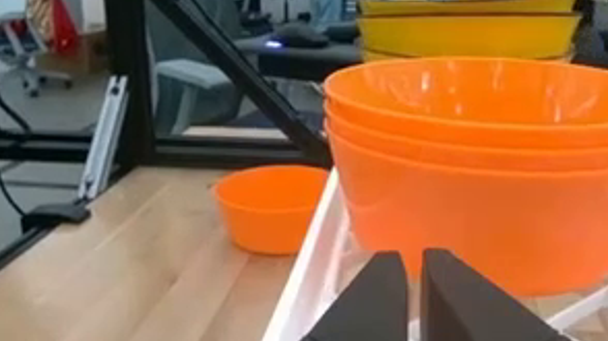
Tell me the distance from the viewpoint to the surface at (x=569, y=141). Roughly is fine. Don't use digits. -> Sixteen centimetres
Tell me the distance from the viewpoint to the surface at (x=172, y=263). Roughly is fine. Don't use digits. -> Fifty-seven centimetres
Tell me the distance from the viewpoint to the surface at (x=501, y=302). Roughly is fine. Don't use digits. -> Eight centimetres
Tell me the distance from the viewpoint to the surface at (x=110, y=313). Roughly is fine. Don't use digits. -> Forty-nine centimetres
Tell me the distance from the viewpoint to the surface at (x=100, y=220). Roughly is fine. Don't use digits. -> Sixty-six centimetres
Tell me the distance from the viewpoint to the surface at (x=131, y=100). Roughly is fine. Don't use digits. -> Seventy-nine centimetres
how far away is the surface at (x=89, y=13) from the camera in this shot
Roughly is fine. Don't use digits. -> Five hundred twenty-seven centimetres
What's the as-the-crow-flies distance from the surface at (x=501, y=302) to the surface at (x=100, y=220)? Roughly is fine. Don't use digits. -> Sixty-two centimetres
